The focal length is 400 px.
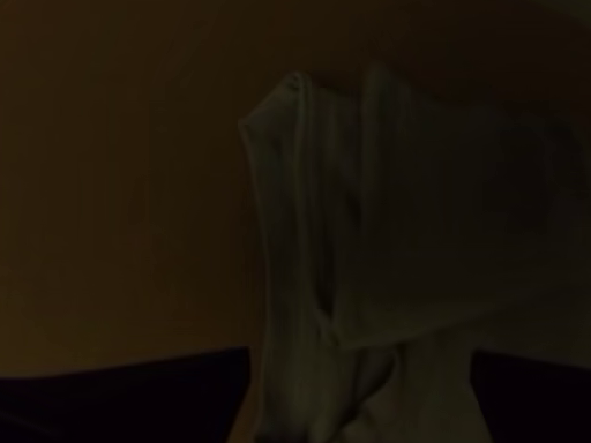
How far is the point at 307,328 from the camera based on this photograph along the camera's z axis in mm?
191

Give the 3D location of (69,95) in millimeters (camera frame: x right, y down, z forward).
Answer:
(-167, -94, 247)

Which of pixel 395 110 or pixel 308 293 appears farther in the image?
pixel 395 110

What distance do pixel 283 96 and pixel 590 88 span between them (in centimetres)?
33.0

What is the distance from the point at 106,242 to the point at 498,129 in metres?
0.26

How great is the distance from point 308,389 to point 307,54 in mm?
227

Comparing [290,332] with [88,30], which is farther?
[88,30]

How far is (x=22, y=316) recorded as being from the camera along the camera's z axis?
0.18 metres

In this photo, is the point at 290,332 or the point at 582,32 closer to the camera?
the point at 290,332

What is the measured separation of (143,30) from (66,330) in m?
0.23

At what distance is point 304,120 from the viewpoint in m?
0.23

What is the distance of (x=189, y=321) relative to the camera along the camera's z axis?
19.4 cm

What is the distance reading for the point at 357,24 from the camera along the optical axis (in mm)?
301

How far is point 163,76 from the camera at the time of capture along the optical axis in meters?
0.26

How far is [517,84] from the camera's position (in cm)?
29.7

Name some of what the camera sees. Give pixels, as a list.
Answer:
- shirt [479,299]

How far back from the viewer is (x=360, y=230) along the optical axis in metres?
0.21

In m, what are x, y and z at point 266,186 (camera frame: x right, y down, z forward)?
(-0.017, -0.020, 0.223)
